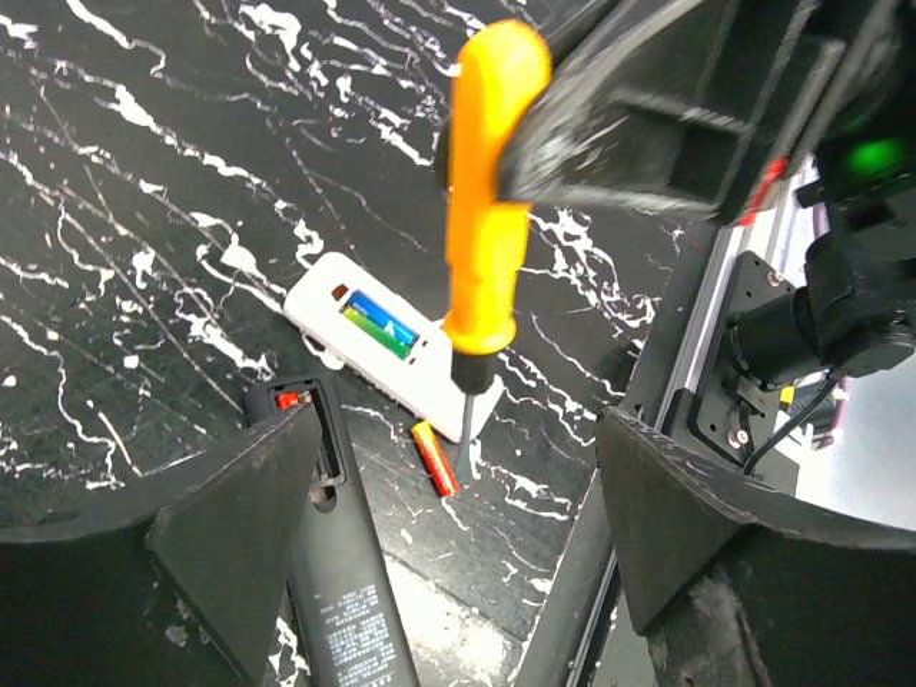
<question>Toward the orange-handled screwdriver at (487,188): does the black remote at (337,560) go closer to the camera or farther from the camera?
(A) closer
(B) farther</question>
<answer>(A)</answer>
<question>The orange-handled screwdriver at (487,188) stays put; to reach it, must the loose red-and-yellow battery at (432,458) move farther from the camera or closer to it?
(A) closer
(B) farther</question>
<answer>(A)</answer>
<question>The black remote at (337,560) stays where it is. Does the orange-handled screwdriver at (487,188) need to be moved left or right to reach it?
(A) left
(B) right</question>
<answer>(A)</answer>
